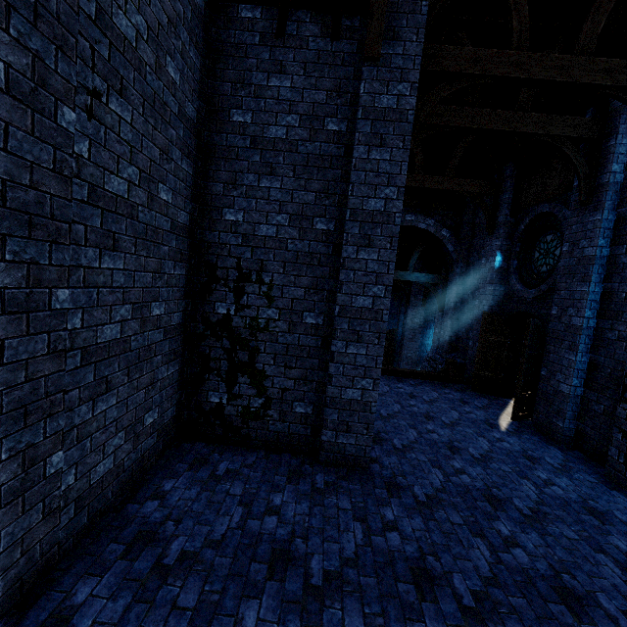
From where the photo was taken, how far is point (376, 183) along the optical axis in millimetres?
4734

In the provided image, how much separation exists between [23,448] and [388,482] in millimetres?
4496

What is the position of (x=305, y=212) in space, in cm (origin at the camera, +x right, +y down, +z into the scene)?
(-14, -165, 510)

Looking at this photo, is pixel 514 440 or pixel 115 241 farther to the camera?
pixel 514 440

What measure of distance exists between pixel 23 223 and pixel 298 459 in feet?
15.3

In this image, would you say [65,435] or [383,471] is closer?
[65,435]

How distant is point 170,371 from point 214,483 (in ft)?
5.82

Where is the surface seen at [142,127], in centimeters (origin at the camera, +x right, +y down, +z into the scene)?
(-195, -212, 357)

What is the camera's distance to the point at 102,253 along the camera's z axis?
316 cm

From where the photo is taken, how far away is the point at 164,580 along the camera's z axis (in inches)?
117

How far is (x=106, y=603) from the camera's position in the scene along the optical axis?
8.89 ft

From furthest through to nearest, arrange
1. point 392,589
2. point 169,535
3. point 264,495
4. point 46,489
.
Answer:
point 264,495, point 169,535, point 392,589, point 46,489

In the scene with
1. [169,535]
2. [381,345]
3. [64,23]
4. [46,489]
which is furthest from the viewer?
[381,345]

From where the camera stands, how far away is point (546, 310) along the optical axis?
8281 mm

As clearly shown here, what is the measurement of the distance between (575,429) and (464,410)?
2.29m

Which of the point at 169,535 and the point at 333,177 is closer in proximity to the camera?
the point at 169,535

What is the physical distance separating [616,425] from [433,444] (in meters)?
3.16

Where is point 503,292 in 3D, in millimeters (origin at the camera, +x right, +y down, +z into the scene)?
(6269, -697, 10367)

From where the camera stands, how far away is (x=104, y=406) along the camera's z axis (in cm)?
345

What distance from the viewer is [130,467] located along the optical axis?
409cm

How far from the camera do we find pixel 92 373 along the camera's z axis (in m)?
3.21

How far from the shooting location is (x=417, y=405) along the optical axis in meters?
8.49

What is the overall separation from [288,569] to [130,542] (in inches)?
67.1
